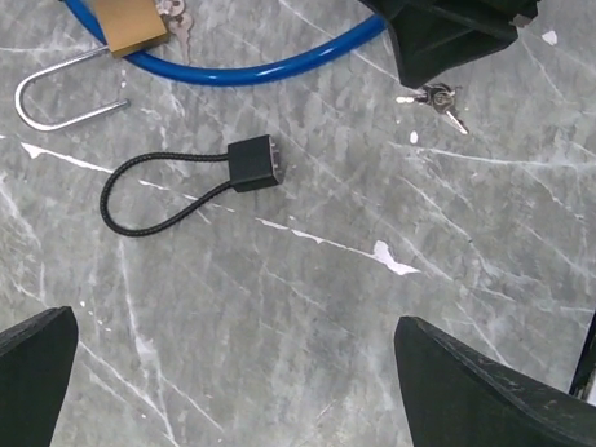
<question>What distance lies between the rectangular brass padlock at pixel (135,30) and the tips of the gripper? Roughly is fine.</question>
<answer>0.34 metres.</answer>
